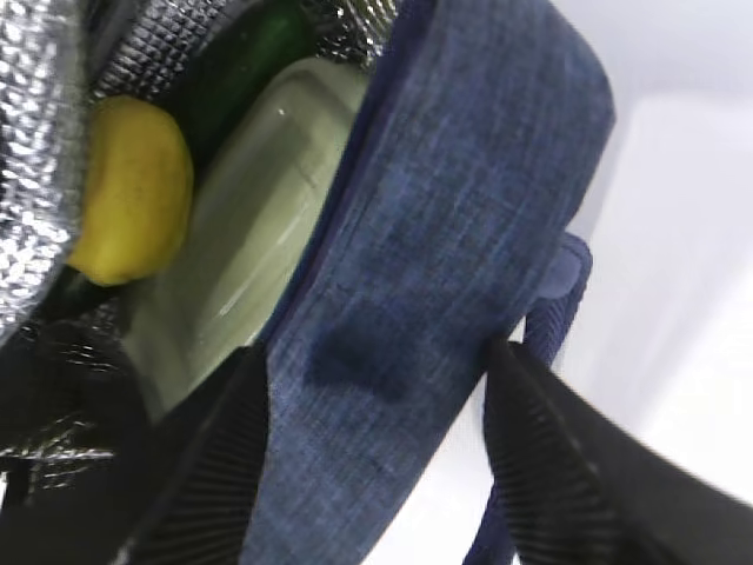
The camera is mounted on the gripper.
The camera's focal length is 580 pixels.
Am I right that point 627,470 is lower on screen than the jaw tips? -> Yes.
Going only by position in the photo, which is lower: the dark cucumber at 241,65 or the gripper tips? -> The gripper tips are lower in the photo.
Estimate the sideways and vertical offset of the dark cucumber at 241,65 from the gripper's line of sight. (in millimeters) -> Shift it 53 mm left and 47 mm up.
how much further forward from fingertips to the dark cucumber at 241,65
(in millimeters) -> 165 mm.
